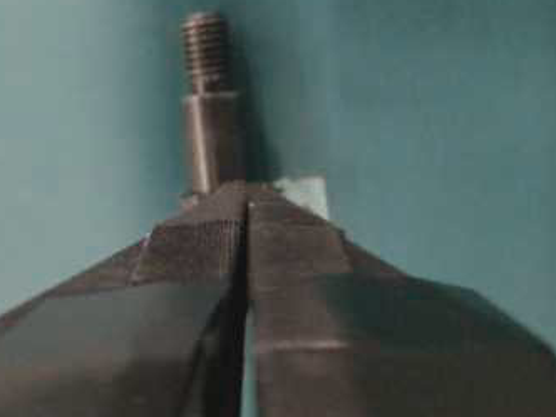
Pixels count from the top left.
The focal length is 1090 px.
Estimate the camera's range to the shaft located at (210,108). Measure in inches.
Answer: around 10.0 inches
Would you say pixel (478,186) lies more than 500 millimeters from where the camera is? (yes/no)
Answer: no
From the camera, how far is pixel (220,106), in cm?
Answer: around 25.4 centimeters
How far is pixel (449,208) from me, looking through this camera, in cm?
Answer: around 26.8 centimeters
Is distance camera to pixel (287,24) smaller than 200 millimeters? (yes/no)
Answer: no
